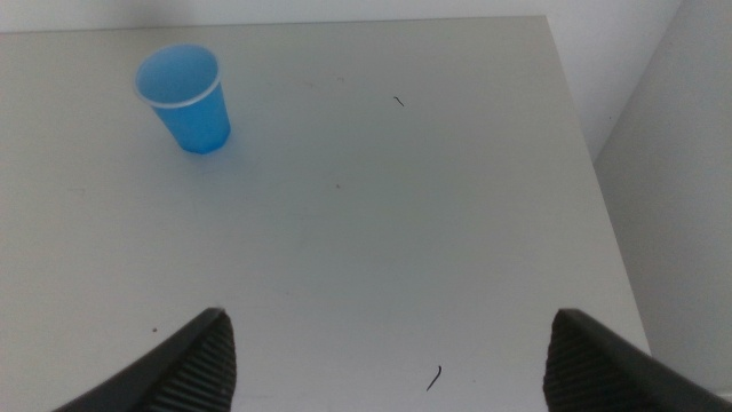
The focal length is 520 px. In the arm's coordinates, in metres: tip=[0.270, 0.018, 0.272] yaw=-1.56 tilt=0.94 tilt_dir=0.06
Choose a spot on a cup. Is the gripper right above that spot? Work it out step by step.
Cup: pixel (178, 73)
Where the gripper would land: below the picture
Gap right in the picture ≈ -0.184 m
Gap up in the picture ≈ 0.304 m
Picture right, in the arm's axes = (cos(yaw), sin(yaw)) = (cos(-1.56), sin(-1.56)) = (0.011, -1.000)
Picture up, in the arm's axes = (-sin(yaw), cos(yaw)) = (1.000, 0.011)
Move = gap right * picture right + gap up * picture up = -0.184 * (0.011, -1.000) + 0.304 * (1.000, 0.011) = (0.302, 0.187) m
Goal = tip + move = (0.270, 0.018) + (0.302, 0.187) = (0.572, 0.205) m
Length of the move = sqrt(0.302^2 + 0.187^2) = 0.355 m
Lined up (within 0.02 m)? 0.355 >= 0.02, so no
